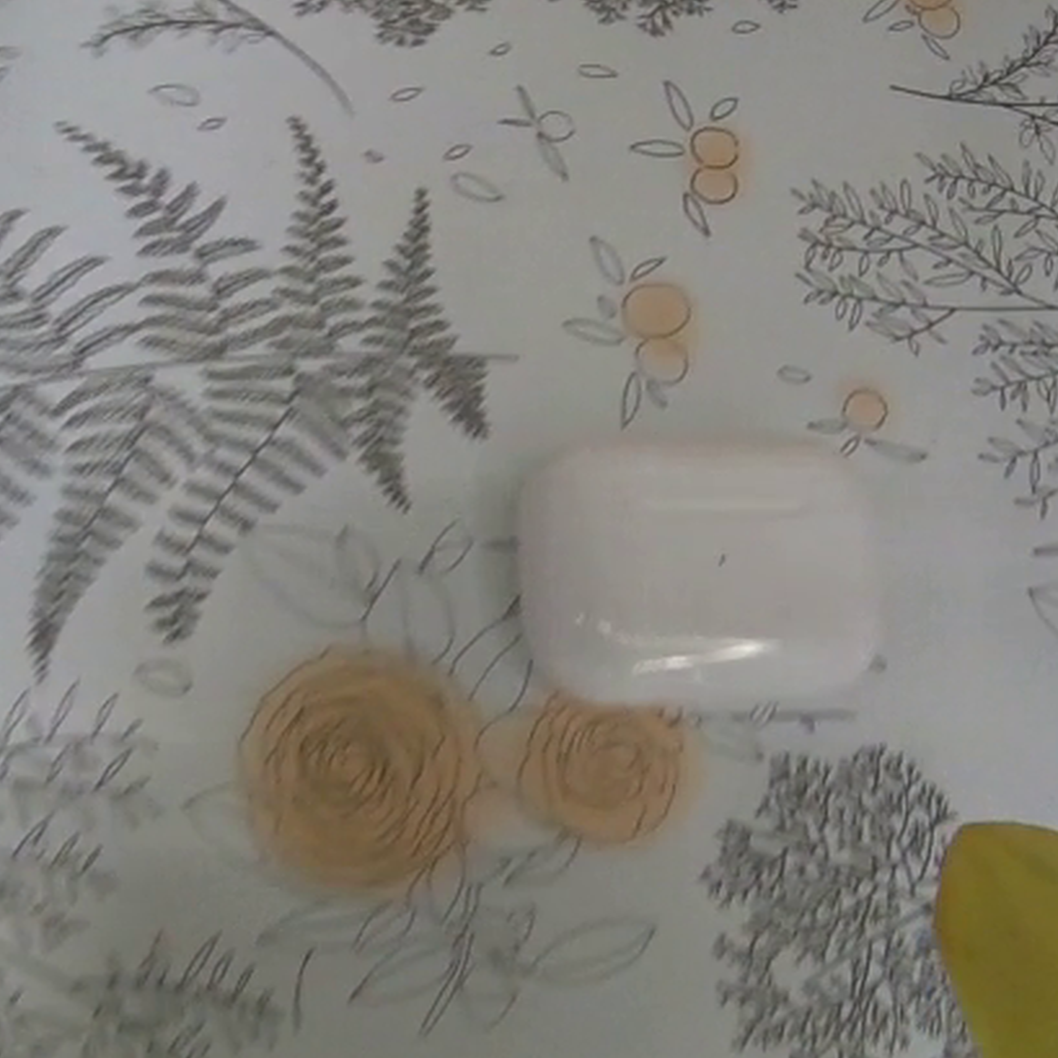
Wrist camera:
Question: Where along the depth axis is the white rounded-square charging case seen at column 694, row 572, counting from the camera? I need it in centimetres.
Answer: I'd say 16.4 centimetres.

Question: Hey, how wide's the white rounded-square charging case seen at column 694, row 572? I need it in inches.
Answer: Probably around 2.3 inches.

